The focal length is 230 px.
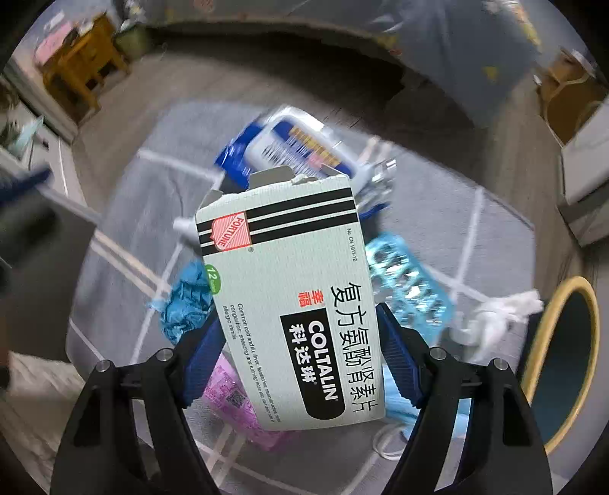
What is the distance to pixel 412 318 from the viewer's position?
0.540ft

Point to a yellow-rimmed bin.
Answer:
(563,358)

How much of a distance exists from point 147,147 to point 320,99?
18.49 inches

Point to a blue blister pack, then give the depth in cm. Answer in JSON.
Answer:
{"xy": [411, 286], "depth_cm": 17.2}

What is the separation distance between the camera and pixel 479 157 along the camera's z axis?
471 mm

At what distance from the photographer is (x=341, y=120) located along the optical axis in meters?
0.509

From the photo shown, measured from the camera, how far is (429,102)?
1.309 feet

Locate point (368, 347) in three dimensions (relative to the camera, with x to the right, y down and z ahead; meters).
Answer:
(0.030, 0.043, 0.094)

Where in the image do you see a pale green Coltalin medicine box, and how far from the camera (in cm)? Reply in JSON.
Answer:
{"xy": [289, 297], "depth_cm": 9.5}

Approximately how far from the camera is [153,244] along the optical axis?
0.204 meters

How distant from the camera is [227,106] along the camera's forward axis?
24.3 cm

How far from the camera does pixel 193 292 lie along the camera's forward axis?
6.73 inches

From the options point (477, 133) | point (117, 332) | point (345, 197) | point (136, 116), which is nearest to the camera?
point (345, 197)

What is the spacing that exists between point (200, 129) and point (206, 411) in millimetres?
303

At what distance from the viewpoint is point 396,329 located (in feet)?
0.300

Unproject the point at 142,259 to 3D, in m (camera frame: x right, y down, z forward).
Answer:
(-0.162, 0.010, 0.201)

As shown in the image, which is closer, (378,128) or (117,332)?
(117,332)

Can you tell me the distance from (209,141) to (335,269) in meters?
0.224

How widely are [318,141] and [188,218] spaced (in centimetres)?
14.1

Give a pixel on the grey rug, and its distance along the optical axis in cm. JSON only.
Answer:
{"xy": [495, 244], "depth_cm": 18.0}

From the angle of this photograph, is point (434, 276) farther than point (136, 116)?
No
